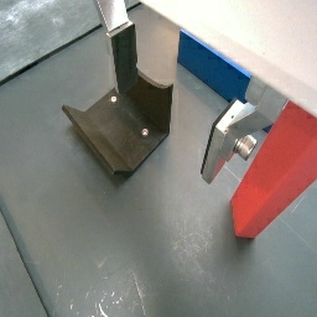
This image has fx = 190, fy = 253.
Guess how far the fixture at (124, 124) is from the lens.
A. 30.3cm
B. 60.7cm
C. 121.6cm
A
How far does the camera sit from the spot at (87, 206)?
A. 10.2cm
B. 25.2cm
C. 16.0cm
B
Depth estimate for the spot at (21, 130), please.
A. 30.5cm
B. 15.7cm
A
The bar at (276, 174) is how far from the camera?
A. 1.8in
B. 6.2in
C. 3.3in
B
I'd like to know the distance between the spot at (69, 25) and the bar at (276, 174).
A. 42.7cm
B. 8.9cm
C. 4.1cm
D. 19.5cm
A
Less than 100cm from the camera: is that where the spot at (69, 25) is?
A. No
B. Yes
B
